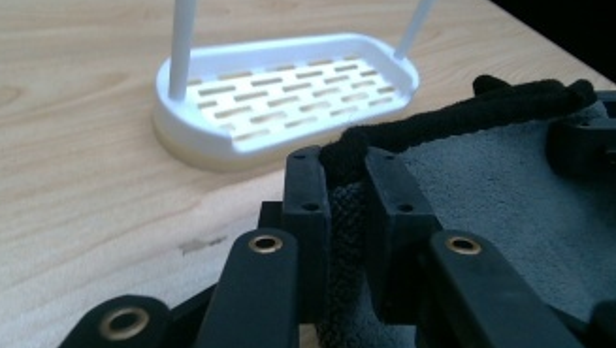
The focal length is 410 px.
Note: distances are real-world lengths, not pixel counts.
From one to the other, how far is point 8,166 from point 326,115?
0.497 ft

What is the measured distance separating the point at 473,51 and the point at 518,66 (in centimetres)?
4.8

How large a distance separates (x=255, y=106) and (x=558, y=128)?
0.141 meters

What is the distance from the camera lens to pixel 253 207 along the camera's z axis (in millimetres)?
188

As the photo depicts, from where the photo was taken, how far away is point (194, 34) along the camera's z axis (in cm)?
26.7

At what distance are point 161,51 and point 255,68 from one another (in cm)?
6.0

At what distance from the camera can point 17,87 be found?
193 millimetres

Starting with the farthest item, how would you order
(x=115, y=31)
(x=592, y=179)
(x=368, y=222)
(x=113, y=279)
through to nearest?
1. (x=115, y=31)
2. (x=592, y=179)
3. (x=113, y=279)
4. (x=368, y=222)

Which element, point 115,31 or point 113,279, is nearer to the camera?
point 113,279

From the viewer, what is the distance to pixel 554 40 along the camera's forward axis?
0.564 meters

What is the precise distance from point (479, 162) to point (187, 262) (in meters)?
0.117

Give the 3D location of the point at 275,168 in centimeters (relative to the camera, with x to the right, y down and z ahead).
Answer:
(-1.6, -0.3, 20.9)

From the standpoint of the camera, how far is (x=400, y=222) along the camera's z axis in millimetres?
76

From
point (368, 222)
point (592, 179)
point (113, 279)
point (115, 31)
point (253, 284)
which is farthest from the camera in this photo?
point (115, 31)

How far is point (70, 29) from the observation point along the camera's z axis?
23.4cm

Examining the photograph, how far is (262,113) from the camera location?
0.215 meters

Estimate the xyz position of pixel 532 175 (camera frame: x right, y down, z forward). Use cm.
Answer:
(9.1, 0.1, 16.7)

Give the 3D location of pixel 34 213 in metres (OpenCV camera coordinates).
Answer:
(-0.105, 0.015, 0.155)

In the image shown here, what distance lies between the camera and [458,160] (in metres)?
0.139

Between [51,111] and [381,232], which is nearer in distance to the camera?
[381,232]

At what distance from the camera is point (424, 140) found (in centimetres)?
12.8

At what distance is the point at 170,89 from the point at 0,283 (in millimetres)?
95
